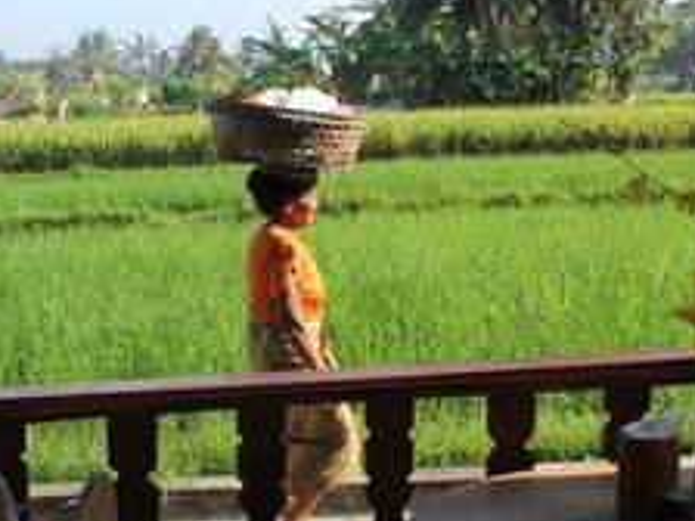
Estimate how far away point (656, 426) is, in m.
1.80
